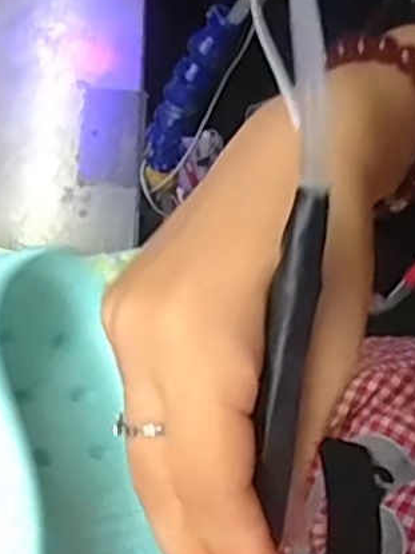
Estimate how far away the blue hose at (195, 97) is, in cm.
51.7
